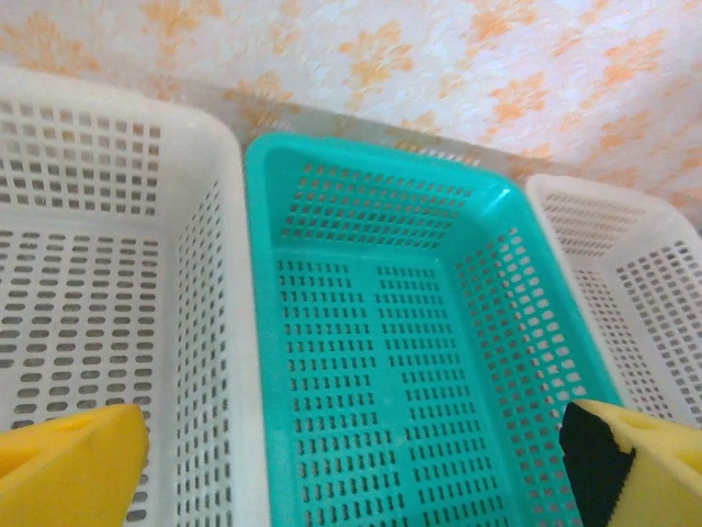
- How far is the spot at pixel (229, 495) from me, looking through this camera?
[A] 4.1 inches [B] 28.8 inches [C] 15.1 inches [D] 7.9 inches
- D
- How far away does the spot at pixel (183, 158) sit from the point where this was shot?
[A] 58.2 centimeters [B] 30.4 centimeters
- B
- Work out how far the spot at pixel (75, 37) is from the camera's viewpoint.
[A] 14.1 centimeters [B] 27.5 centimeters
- B
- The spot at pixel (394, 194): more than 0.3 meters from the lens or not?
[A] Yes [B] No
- A
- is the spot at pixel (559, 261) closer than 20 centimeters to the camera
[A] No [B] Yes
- A
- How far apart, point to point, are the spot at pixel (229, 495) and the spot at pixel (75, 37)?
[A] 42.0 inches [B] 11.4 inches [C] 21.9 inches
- B
